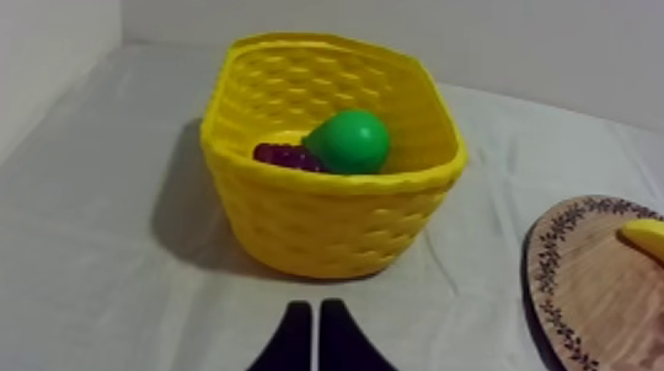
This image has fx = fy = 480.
Locate the pear with one point. -> 349,139
